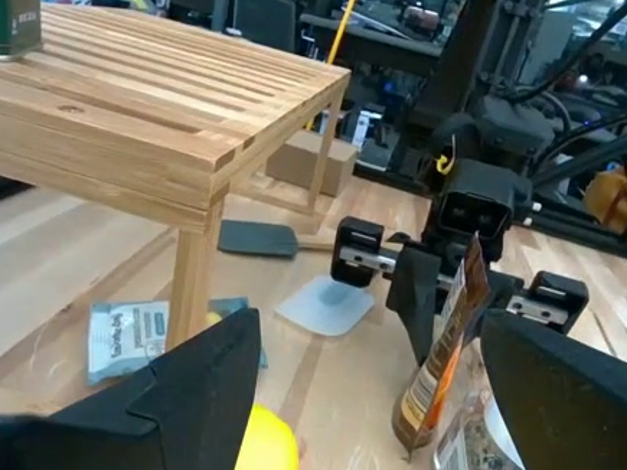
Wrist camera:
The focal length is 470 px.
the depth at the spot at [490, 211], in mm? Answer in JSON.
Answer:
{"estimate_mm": 315}
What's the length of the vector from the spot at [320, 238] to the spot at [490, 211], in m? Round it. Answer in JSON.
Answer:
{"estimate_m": 0.21}
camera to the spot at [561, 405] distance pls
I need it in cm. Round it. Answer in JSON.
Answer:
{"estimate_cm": 7}
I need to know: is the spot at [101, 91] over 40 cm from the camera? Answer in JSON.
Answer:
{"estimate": false}
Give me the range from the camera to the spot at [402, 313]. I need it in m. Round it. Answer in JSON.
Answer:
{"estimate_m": 0.33}
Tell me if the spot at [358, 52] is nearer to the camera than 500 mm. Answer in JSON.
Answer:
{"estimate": false}
